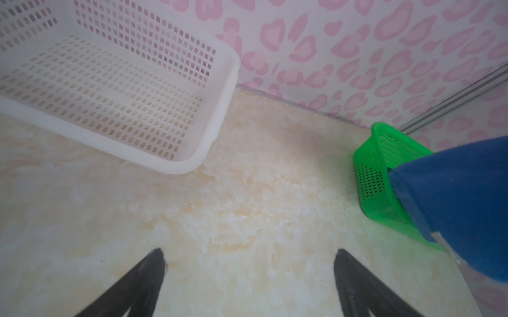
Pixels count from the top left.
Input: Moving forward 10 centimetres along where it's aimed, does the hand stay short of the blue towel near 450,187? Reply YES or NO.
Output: YES
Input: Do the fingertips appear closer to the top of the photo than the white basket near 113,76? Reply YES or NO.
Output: NO
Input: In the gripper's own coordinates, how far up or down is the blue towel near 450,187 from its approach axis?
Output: down by 7.6 centimetres
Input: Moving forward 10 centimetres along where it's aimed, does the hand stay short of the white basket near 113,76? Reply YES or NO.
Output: YES
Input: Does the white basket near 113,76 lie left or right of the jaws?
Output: left
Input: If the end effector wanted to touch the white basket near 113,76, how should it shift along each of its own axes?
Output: left by 23.8 centimetres, up by 6.8 centimetres, forward by 29.2 centimetres
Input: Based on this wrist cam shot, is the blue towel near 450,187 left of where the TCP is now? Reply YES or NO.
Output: NO
